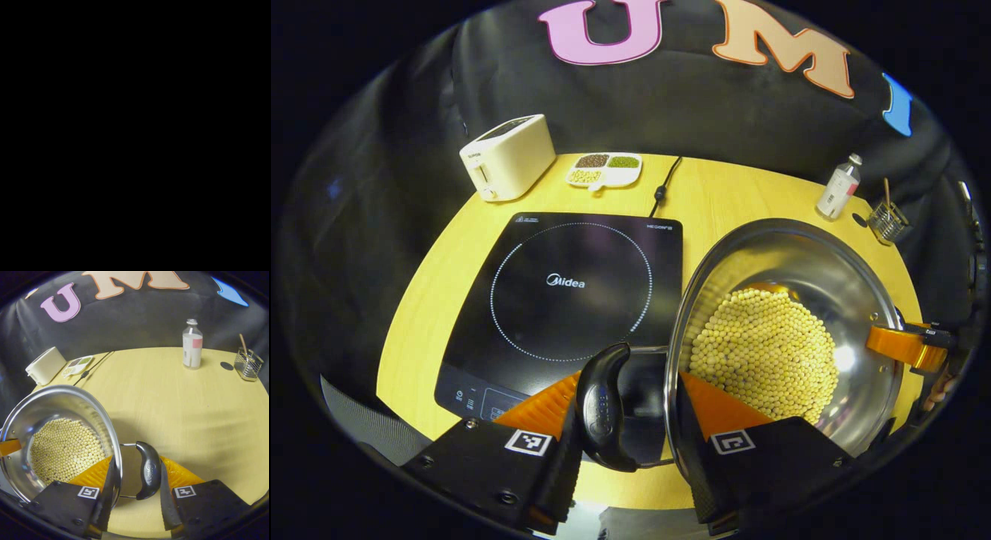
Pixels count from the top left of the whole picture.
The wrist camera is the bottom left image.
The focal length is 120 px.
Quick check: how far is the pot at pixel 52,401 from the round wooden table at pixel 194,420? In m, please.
0.307 m

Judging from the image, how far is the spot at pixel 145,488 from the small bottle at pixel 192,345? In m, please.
0.386 m

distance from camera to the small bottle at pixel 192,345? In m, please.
0.284 m

